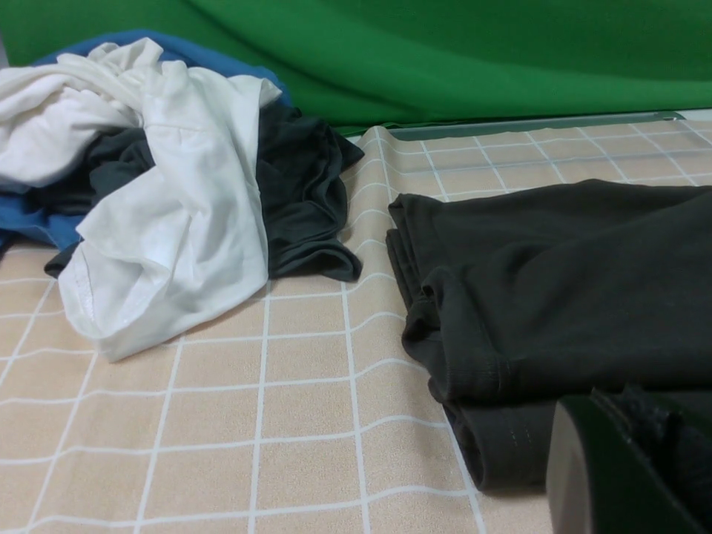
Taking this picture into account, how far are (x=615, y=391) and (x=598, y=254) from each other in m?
0.098

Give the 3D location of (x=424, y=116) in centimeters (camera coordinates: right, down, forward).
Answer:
(6.5, -14.3, 63.7)

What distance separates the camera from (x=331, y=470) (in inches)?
11.75

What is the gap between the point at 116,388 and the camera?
35.0cm

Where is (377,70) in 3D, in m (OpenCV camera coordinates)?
(0.019, -0.179, 0.614)

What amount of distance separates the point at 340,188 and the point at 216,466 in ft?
0.856

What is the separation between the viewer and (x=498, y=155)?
573 millimetres

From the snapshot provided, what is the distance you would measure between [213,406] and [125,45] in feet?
1.157

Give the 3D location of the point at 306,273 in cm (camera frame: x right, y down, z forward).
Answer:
(-3.2, 0.4, 43.6)

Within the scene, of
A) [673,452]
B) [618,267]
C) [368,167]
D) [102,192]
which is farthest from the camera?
[368,167]

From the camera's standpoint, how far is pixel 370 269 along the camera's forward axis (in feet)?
1.377

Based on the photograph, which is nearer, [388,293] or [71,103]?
[388,293]

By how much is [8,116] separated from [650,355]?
446mm

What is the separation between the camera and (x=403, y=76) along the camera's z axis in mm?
617

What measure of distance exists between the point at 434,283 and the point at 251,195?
152 millimetres

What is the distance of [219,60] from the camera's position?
1.791 ft

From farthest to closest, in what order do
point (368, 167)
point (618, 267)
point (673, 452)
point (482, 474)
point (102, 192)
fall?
point (368, 167)
point (102, 192)
point (618, 267)
point (482, 474)
point (673, 452)

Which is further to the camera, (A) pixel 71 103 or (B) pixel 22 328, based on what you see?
(A) pixel 71 103

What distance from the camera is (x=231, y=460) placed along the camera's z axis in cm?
30.6

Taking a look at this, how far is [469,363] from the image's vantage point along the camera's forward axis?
0.961 feet

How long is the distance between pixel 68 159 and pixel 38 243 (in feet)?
0.210

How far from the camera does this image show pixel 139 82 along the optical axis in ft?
1.648

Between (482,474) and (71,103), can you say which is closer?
(482,474)
